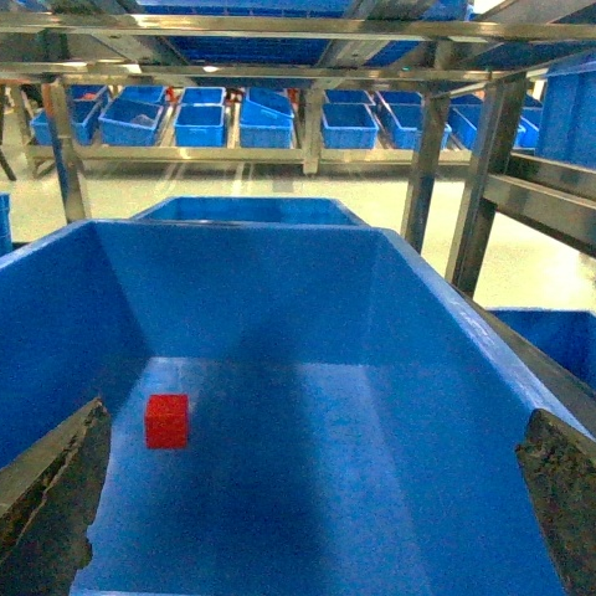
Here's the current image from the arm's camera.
Compute the depth of the block at (168, 421) in camera coordinates.
Approximately 43.6 centimeters.

how far left or right do the fingers have to go to be in line with the block at (168, 421)
Just about 10.4 centimeters to the left.

Gripper-frame vertical error to the block at (168, 421)?
The block at (168, 421) is 23.5 centimeters down.

